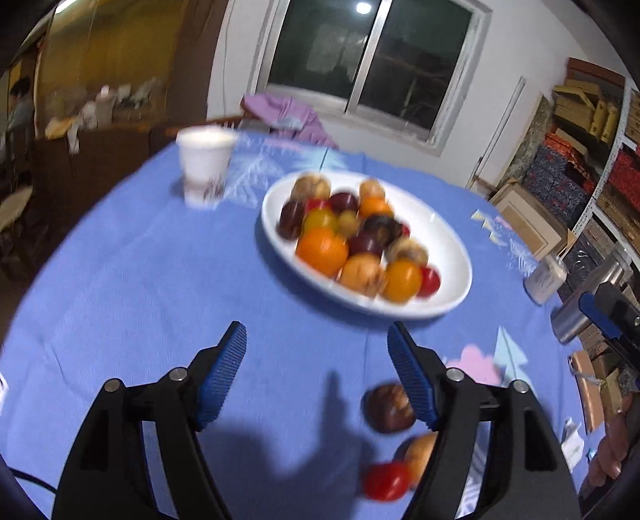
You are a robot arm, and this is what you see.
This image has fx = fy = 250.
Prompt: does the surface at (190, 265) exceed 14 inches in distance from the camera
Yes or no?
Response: no

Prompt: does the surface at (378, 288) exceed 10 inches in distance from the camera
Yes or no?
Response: no

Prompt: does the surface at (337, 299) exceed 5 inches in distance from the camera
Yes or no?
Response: yes

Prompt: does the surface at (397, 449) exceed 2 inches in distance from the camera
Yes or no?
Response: yes

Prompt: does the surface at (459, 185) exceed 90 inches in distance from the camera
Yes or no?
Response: no

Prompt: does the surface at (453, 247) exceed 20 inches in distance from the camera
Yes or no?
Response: no

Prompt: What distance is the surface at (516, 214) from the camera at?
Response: 42.5 inches

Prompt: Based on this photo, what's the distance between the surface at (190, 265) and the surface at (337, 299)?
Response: 5.4 inches

